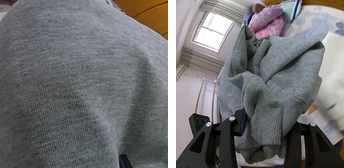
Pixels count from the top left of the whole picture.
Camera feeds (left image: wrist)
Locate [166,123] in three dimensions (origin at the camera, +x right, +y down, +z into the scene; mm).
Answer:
(58, 26, 124)

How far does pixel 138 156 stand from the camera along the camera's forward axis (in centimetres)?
11.4

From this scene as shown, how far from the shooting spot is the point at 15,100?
81mm

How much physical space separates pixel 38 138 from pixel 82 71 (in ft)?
0.115

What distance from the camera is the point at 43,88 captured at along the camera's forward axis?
8.0 cm

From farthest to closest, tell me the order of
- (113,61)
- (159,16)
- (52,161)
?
(159,16) > (113,61) > (52,161)

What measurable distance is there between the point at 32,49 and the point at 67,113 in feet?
0.109

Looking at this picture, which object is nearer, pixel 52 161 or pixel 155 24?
pixel 52 161

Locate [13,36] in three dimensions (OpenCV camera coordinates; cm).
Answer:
(-3.4, -2.4, 8.9)

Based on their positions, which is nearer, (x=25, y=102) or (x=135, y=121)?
(x=25, y=102)

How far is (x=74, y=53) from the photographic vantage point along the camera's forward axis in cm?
8.8

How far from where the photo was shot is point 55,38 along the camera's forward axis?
8.8cm

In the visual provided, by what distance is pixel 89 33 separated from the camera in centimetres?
9.4

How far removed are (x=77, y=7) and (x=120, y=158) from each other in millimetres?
86

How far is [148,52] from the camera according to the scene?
11.6 cm

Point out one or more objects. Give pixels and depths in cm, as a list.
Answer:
- large grey sweatshirt (85,87): 8.5 cm

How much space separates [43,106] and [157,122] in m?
0.076

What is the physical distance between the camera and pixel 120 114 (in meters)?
0.096
